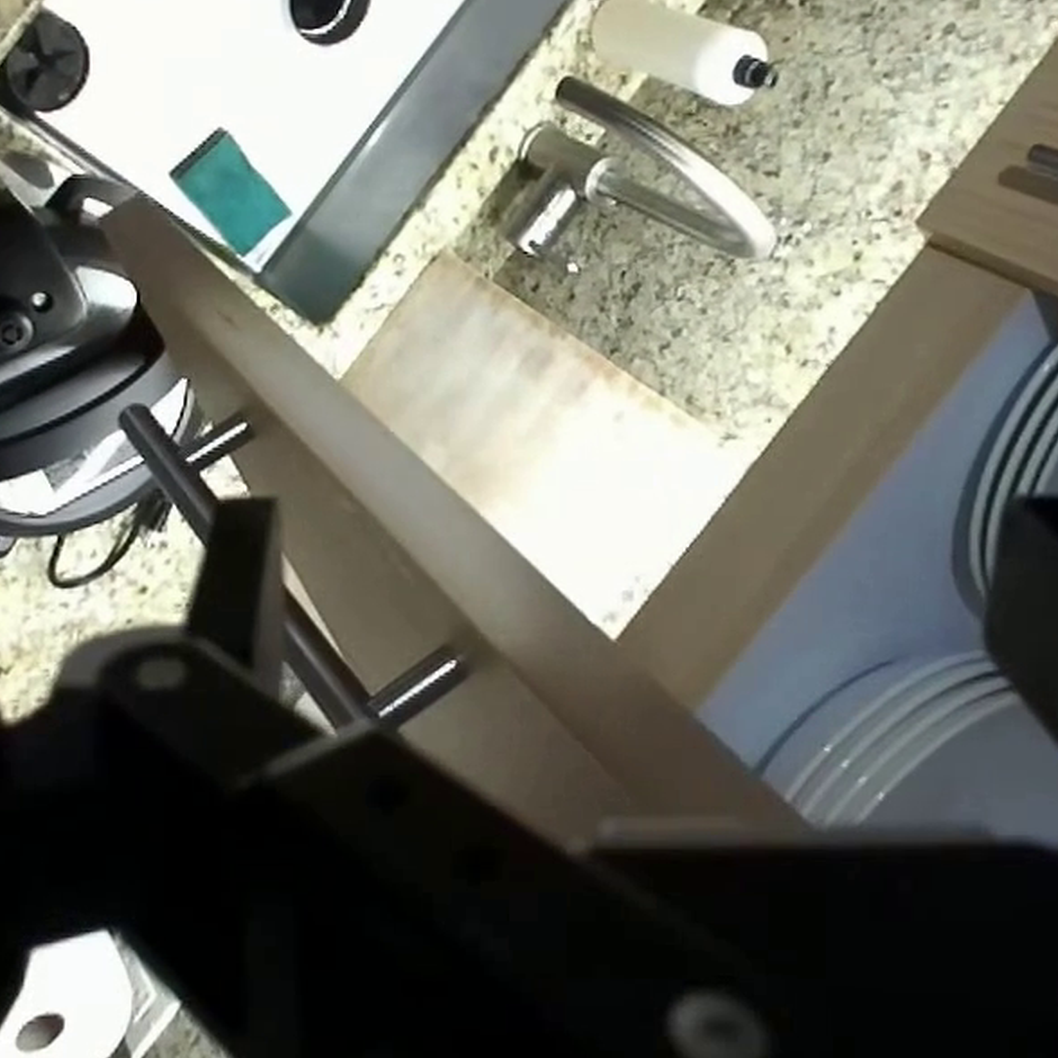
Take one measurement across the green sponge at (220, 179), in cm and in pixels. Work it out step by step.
Physical size ≈ 11.0 cm
Edges: (195, 149), (267, 235)
Apparent size = √((267 − 195)² + (235 − 149)²) = 112 px
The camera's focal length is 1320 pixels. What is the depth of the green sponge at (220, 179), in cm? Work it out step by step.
Distance = focal length × physical size ÷ apparent size = 1320 × 11.0 ÷ 112 = 129.6 cm
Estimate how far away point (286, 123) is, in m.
1.287
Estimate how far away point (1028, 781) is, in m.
0.686
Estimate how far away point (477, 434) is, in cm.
113.6
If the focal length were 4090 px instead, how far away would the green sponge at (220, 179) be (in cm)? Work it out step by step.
Distance = focal length × physical size ÷ apparent size = 4090 × 11.0 ÷ 112 = 401.7 cm
